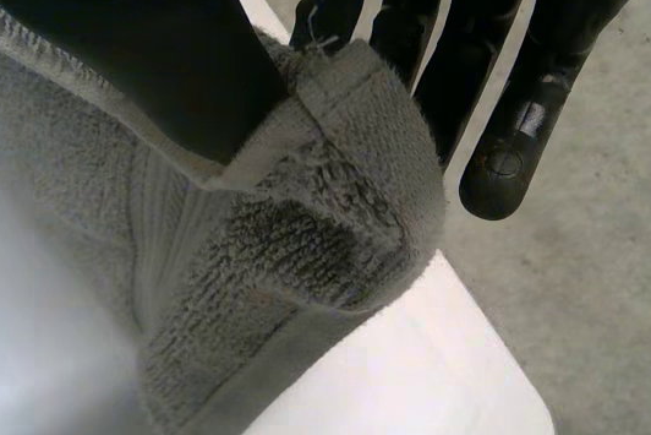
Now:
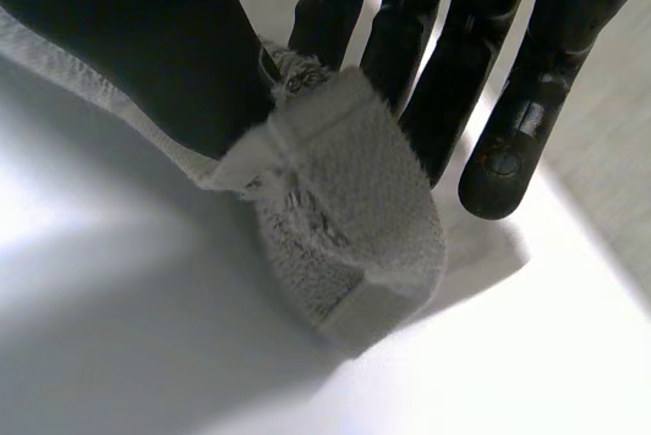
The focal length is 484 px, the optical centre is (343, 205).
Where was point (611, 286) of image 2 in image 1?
[460, 316]
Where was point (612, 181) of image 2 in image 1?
[470, 238]
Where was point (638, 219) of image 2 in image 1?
[487, 266]
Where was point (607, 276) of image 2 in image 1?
[459, 309]
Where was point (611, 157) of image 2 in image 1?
[468, 221]
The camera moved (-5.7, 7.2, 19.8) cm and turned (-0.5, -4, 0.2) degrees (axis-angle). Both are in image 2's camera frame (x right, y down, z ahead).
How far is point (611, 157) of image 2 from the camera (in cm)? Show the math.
Match in image 1: (468, 221)
Lens distortion: small
Without the rotation = (468, 221) rotated by (0.5, 4, -0.2) degrees = (505, 217)
Disparity in x = 505 - 611 = -106 px
Pixels from centre = 505 - 343 = 162 px
Depth = (focal length * move right - pixels from centre * move ahead) / disparity = (484 * (-5.7) - 162 * 19.8) / (-106) = (-2758.8 - 3207.6) / (-106) = -5966.4 / (-106) = 56.3 cm
